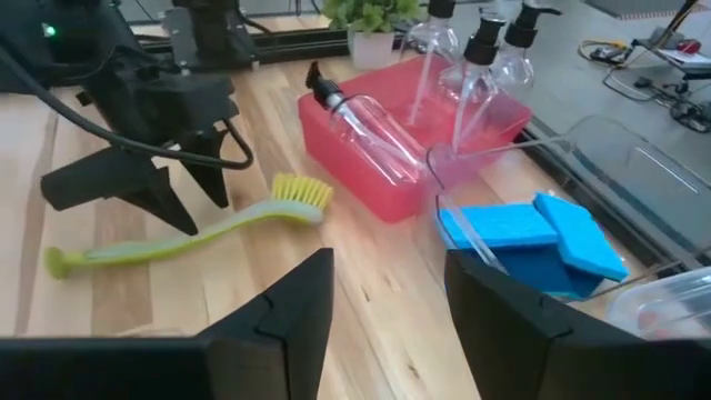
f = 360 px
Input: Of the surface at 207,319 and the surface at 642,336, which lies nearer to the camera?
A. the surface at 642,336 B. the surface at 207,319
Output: A.
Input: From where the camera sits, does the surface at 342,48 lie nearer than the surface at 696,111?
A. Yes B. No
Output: A.
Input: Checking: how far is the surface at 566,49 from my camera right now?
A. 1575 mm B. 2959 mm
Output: B.
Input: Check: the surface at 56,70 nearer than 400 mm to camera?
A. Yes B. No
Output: A.
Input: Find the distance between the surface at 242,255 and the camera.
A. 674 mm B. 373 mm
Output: B.
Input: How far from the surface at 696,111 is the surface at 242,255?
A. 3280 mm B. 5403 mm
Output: A.
